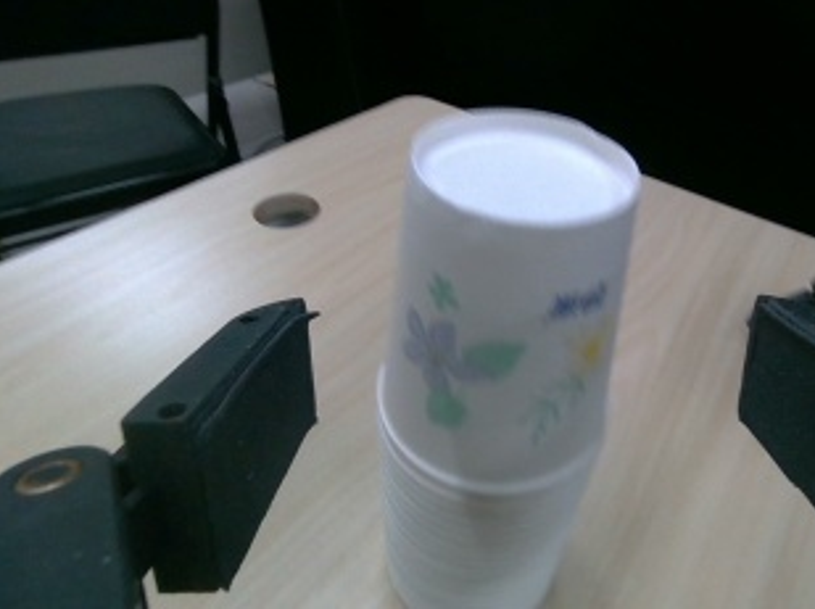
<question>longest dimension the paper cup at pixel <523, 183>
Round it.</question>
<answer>Maybe 0.10 meters.</answer>
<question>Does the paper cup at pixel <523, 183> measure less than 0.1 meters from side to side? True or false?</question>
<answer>true</answer>
